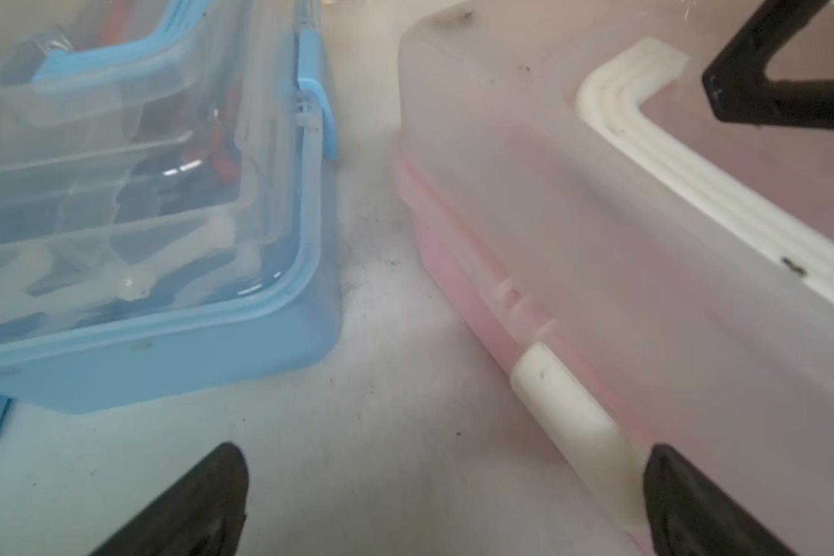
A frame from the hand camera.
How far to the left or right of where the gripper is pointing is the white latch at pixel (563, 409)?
Just about 34 millimetres to the right.
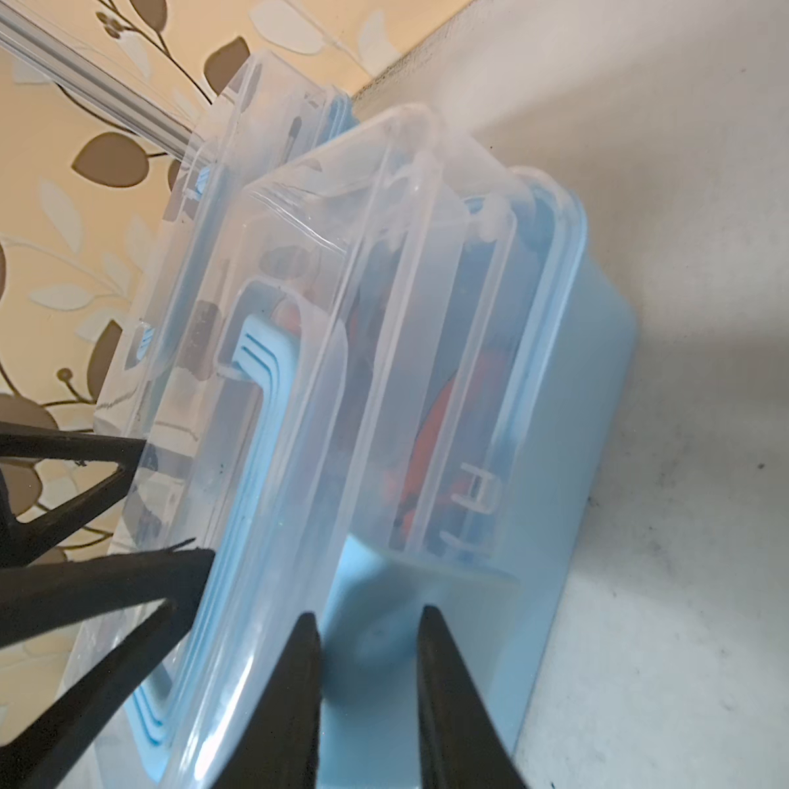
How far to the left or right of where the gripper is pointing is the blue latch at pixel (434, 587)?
Just about 18 millimetres to the right.
